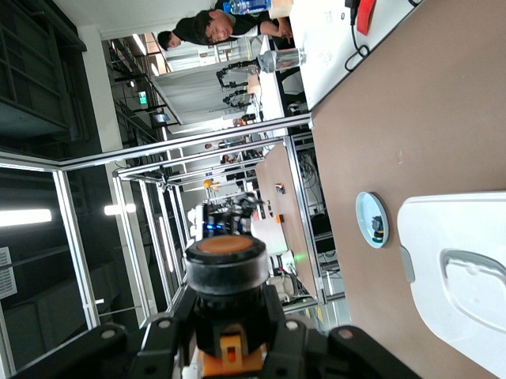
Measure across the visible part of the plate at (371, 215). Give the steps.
True span ≈ 17.6 cm
Edges: (366, 193), (378, 247)
Span in the image = √((378 - 366)² + (247 - 193)²) = 55 px
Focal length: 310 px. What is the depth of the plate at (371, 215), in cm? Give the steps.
Distance = focal length · true span / span in the image = 310 · 17.6 / 55 = 99.2 cm
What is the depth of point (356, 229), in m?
1.152
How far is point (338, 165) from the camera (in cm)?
119.3
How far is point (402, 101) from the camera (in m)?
0.711
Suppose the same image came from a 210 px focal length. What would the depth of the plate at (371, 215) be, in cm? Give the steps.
Distance = focal length · true span / span in the image = 210 · 17.6 / 55 = 67.2 cm
